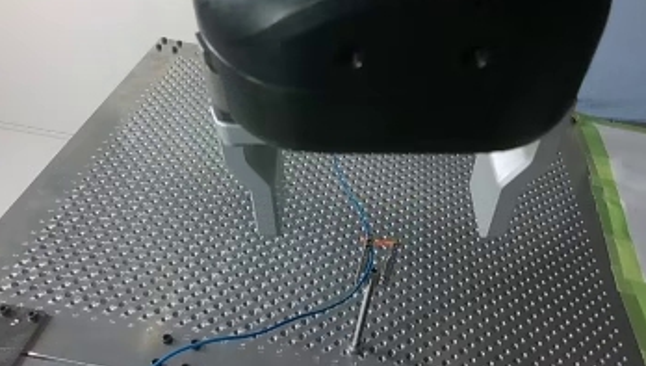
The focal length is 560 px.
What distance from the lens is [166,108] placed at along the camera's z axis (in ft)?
3.084

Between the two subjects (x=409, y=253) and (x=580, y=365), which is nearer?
(x=580, y=365)

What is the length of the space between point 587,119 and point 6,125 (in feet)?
5.925

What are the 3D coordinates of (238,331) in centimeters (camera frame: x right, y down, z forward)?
(-9.2, 16.2, 61.4)

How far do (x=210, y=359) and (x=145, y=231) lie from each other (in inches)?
8.26

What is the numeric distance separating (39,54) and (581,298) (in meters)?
1.669

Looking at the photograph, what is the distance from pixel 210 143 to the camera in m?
0.877

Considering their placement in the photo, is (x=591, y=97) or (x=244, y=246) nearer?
(x=244, y=246)

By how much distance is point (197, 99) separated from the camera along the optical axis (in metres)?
0.975

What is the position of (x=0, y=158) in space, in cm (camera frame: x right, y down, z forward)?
(-102.9, -7.6, 184.3)

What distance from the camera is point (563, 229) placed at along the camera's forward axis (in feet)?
2.656

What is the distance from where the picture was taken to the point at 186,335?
602 mm

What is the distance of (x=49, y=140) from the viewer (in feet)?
6.384

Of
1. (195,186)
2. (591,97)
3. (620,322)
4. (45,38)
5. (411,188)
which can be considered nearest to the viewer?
(620,322)

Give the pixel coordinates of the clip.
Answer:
[379,242]

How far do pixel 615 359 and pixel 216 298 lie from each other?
18.24 inches

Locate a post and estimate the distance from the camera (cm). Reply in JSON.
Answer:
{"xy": [364, 307], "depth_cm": 58.0}

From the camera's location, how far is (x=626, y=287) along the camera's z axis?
73.2 cm

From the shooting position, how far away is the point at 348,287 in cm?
68.0
